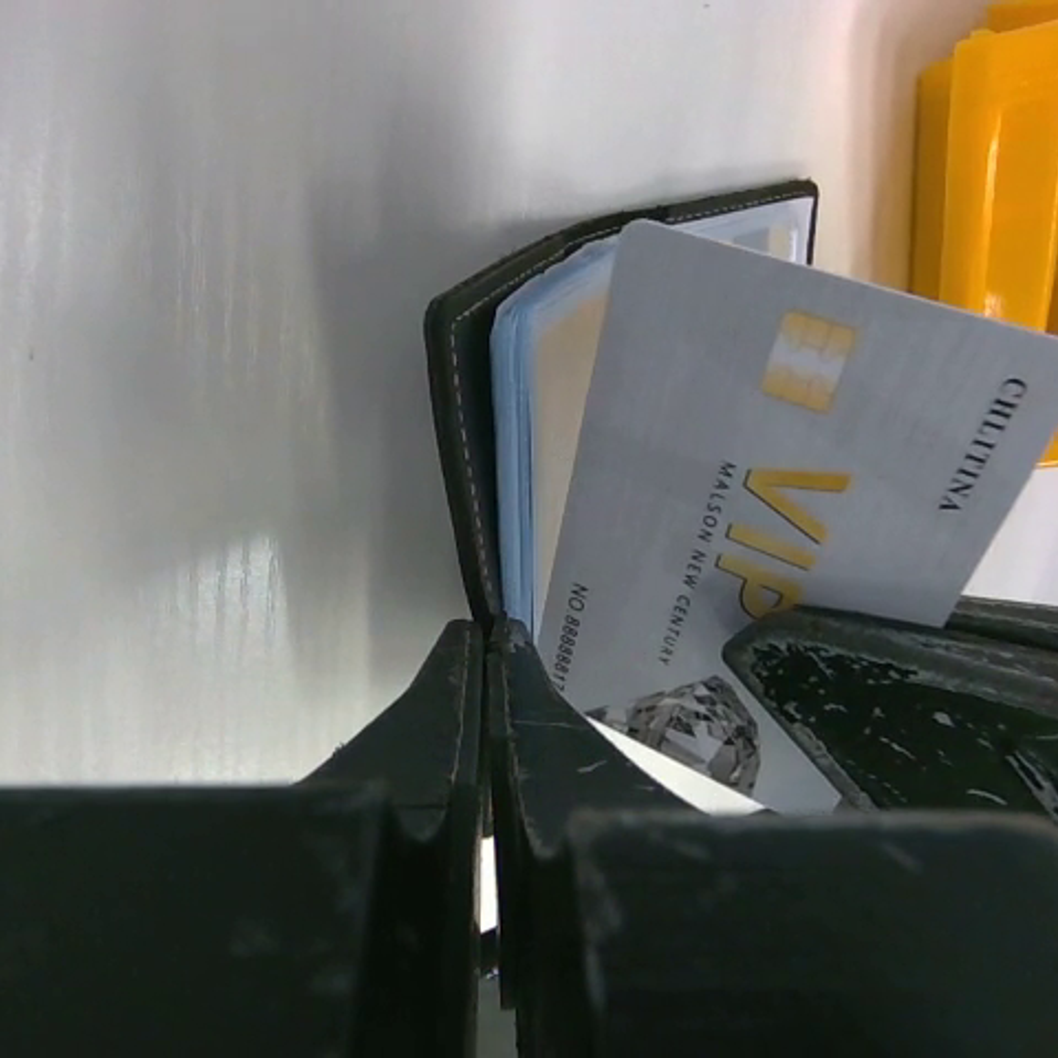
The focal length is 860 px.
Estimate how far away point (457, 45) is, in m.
0.15
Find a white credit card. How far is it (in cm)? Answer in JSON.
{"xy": [803, 435], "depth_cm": 11.3}
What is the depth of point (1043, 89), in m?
0.20
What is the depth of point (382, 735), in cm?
9.2
